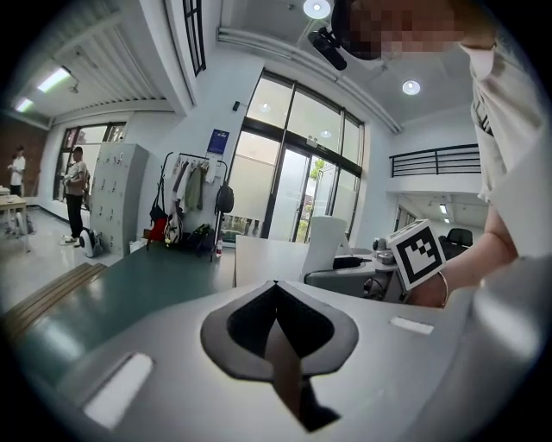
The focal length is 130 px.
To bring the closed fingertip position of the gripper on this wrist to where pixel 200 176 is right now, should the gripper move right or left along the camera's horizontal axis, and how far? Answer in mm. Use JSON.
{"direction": "left", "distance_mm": 1068}

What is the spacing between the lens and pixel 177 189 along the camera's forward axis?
4.779ft

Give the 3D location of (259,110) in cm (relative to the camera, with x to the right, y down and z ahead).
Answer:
(-35.2, -231.8, 227.3)

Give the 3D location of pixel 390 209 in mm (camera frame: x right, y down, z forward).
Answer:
(3871, -339, 3570)

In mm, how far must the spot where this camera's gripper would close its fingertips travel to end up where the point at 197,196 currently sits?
1885

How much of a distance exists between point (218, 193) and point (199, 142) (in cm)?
99.5

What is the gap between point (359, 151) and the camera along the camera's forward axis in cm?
326.1

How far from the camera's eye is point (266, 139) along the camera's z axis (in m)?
2.456

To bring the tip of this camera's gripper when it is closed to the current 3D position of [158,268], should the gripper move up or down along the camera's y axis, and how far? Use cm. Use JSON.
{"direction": "down", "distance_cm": 51.0}

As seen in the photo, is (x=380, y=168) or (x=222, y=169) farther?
(x=380, y=168)

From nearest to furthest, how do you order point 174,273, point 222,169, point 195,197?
1. point 174,273
2. point 195,197
3. point 222,169

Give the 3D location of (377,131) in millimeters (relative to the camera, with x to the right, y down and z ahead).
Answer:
(3219, -2786, 3037)

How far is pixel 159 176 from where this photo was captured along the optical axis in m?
1.676

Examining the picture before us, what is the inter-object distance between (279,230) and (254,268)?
2.478 metres

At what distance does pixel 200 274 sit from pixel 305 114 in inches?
149.29

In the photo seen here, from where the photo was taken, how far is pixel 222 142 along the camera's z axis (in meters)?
1.935

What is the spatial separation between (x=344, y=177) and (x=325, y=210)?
3.568 feet

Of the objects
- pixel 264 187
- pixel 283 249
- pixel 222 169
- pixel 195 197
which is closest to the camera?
pixel 283 249

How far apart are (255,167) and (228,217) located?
111.1 cm

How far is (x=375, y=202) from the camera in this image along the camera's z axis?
328.0 centimetres

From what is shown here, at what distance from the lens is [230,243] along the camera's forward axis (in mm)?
2475

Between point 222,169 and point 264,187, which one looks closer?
point 222,169

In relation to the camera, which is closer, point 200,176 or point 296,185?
point 200,176

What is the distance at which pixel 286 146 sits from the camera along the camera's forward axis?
2.584 m

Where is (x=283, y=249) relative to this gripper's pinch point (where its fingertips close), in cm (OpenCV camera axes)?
(2.9, 9.2, 51.7)

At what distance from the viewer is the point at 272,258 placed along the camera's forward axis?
47.5 cm

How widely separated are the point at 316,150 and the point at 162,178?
10.088 feet
